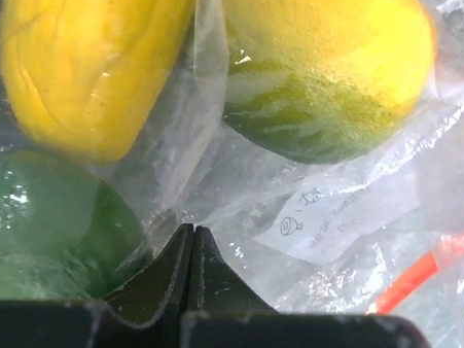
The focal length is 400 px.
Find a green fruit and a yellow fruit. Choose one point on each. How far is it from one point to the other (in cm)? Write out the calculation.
Green fruit: at (45, 233), depth ≈ 10.6 cm
Yellow fruit: at (331, 44), depth ≈ 9.8 cm
Difference in the image plane ≈ 8.7 cm
Depth difference = 10.6 - 9.8 = 0.8 cm
Straight-line distance = √(difference in the image plane² + depth difference²) = √(8.7² + 0.8²) = 8.7 cm
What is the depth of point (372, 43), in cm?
9.9
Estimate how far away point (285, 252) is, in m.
0.232
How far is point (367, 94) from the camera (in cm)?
10.4
